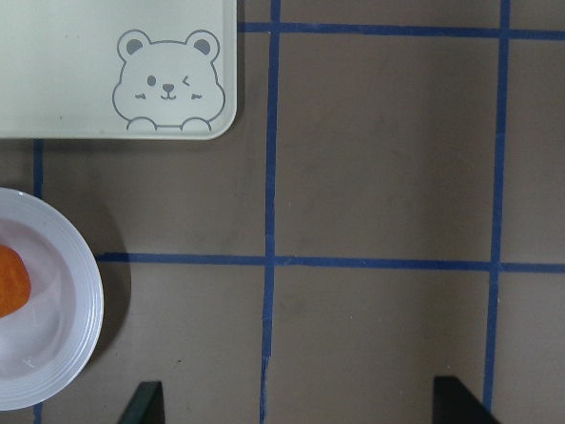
Seen from the wrist camera, the plate near x=18, y=359 is offset from the fingertips by 10.5 inches to the left.
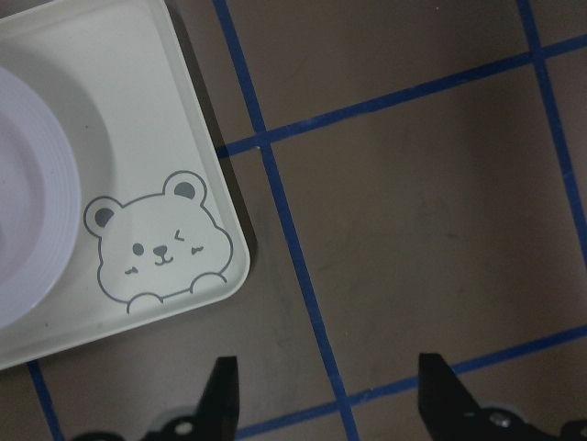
Seen from the wrist camera, the plate near x=39, y=179 is offset from the fingertips by 8.7 inches to the left.
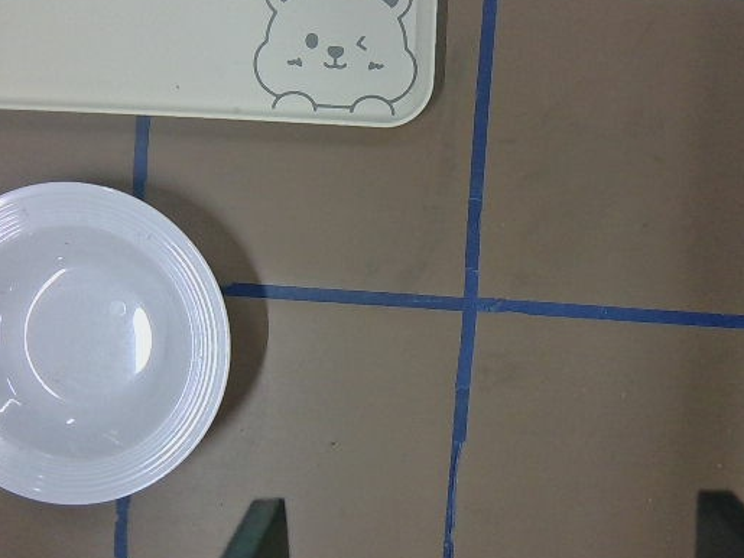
Seen from the wrist camera, the plate near x=103, y=325 is offset from the fingertips by 10.1 inches to the left.
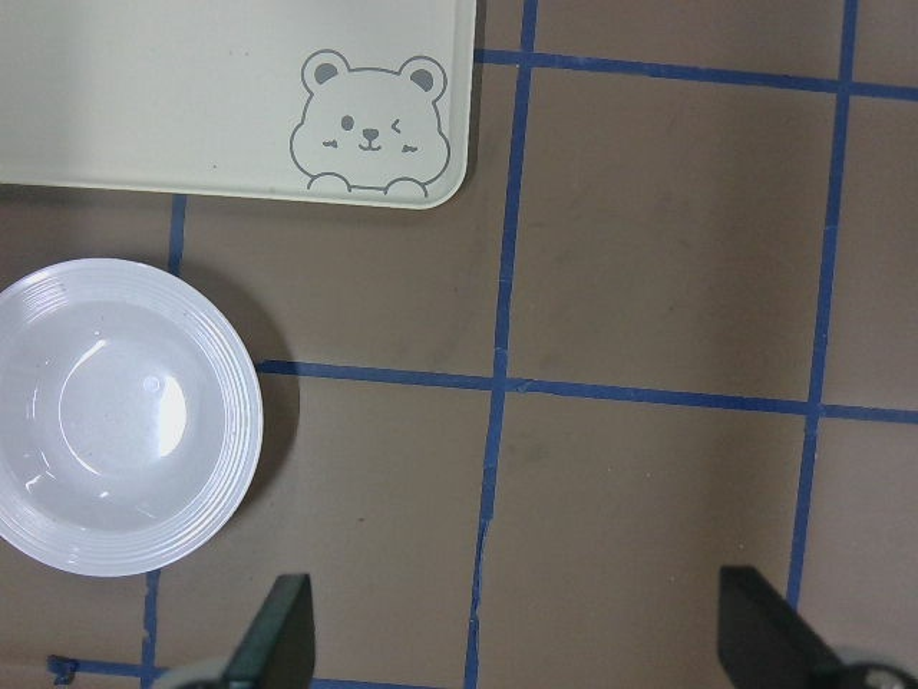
Seen from the wrist camera, the plate near x=132, y=395 is offset from the fingertips by 10.0 inches to the left.
